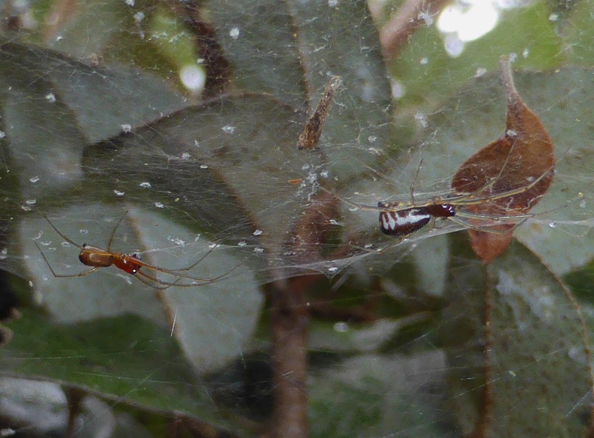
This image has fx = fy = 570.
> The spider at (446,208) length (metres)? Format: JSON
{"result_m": 0.017}
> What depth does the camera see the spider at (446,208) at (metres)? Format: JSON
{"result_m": 0.042}
